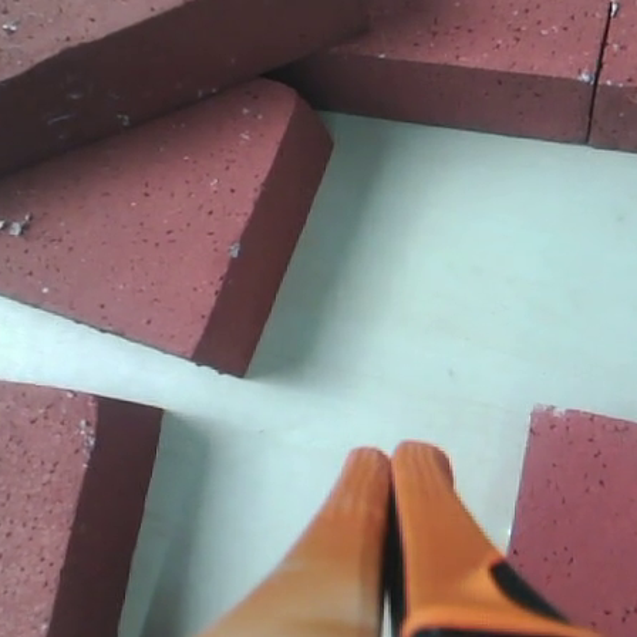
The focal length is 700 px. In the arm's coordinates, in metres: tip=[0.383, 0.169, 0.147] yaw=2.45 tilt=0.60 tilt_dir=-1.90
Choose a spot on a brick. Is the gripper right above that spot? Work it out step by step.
Brick: pixel (161, 235)
Spot straight below the gripper: (485, 474)
Offset right in the image: about -0.124 m
Offset up in the image: about 0.091 m
Image right, in the arm's axes = (cos(yaw), sin(yaw)) = (cos(2.45), sin(2.45)) = (-0.770, 0.638)
Image up, in the arm's axes = (-sin(yaw), cos(yaw)) = (-0.638, -0.770)
Move = offset right * image right + offset up * image up = -0.124 * (-0.770, 0.638) + 0.091 * (-0.638, -0.770) = (0.037, -0.149) m
New position = tip + move = (0.383, 0.169) + (0.037, -0.149) = (0.420, 0.020) m
Distance to move = sqrt(0.037^2 + (-0.149)^2) = 0.154 m
Lined up (within 0.02 m)? 0.154 >= 0.02, so no
